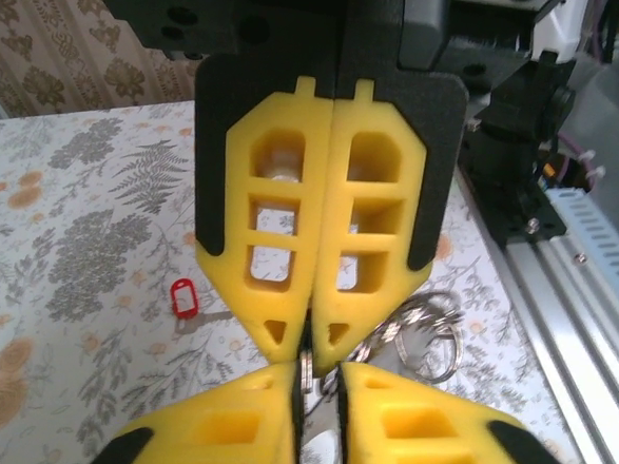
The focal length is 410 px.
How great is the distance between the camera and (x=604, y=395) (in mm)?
295

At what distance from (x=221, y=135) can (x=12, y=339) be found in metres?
0.40

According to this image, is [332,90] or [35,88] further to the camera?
[35,88]

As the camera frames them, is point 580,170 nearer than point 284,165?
No

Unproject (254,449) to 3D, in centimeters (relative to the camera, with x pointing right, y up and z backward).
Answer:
(-0.8, -3.1, -5.9)

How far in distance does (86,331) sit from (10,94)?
1.861 ft

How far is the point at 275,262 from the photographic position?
0.41 meters

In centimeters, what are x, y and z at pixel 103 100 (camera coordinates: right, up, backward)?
(-36.2, 23.1, -71.9)

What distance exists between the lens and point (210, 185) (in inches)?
3.24

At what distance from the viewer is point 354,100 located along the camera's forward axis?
7.9 centimetres

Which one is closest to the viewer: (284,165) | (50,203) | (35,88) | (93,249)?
(284,165)

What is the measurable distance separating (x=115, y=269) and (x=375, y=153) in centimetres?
39.8

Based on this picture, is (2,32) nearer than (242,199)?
No

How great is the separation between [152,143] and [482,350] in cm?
49.2

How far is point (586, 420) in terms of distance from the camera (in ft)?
0.93

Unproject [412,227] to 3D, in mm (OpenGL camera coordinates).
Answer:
(22, 1, -87)

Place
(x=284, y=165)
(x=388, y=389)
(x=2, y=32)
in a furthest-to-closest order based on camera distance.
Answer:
(x=2, y=32)
(x=284, y=165)
(x=388, y=389)

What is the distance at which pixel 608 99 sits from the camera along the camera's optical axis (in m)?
0.56

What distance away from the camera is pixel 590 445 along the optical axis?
27.3cm

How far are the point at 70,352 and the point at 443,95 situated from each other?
1.268 feet

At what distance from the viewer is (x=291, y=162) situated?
0.311 ft

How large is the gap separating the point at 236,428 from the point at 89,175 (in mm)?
552

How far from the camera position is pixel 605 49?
622 millimetres
